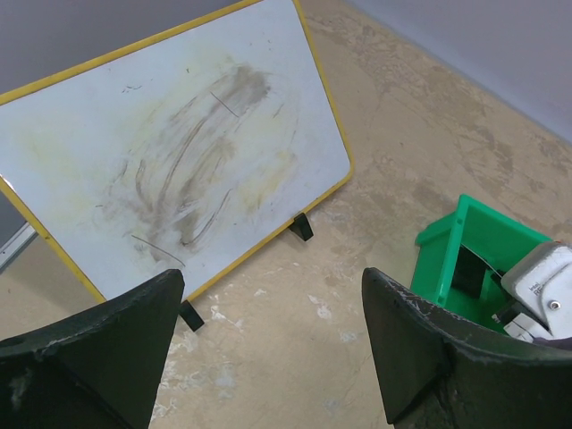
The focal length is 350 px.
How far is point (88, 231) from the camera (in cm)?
27.0
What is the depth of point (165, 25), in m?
0.41
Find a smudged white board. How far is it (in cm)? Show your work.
Pixel: (167, 156)
Edges: (41, 222), (329, 105)
Span in the image = √((329 - 41)² + (222 - 105)²) = 311 px
Actual span ≈ 28.7 cm
Depth = focal length × actual span / span in the image = 350 × 28.7 / 311 = 32.3 cm
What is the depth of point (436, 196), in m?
0.46
